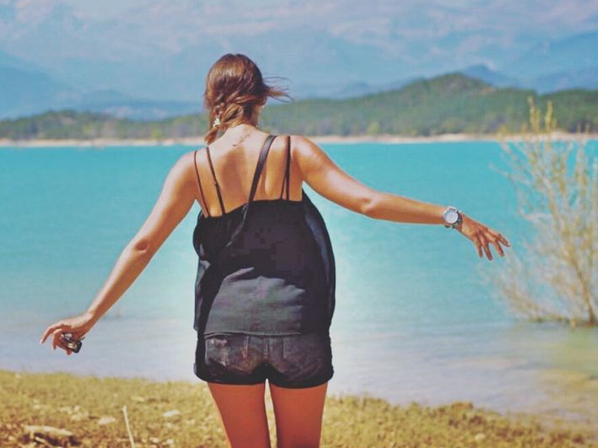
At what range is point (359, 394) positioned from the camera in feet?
37.6

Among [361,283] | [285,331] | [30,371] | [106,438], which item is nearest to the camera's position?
[285,331]

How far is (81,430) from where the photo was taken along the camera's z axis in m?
7.41

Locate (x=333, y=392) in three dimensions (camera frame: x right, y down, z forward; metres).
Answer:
(0.36, 1.80, 11.44)

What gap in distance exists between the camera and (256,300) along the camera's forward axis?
3.83 meters

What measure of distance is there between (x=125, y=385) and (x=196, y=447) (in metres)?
3.28

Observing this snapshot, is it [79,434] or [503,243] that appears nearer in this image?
[503,243]

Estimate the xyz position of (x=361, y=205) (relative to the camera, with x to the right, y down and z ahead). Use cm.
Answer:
(22, -7, 379)

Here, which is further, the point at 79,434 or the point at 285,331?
the point at 79,434

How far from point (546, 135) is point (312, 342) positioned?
11.4 m

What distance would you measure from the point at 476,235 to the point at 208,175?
39.3 inches

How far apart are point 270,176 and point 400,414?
5793mm

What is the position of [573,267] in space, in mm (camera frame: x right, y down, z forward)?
(4201, 654, 16535)

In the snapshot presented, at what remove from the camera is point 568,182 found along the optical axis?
14.9 metres

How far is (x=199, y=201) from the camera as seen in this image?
396 cm

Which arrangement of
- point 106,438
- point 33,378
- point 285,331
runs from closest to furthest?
1. point 285,331
2. point 106,438
3. point 33,378

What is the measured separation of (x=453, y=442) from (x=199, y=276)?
4.77m

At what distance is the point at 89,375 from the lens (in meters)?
12.1

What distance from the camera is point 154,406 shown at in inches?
340

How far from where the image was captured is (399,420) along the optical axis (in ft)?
29.0

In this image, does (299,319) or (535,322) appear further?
(535,322)

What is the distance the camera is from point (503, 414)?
1073cm

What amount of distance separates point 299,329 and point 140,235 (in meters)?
0.67
